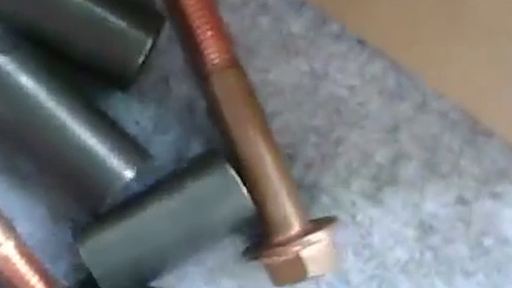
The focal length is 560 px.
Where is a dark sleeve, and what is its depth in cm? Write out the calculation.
Pixel: (167, 222)
Opposite edges: (87, 266), (241, 181)
Size in pixels = sqrt((241 - 87)^2 + (266 - 181)^2) = 176 px
Real size ≈ 3.4 cm
Distance = focal length * real size / size in pixels = 560 * 3.4 / 176 = 10.8 cm
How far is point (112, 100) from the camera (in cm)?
12.3
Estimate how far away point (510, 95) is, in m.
0.105
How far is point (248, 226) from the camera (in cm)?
11.6
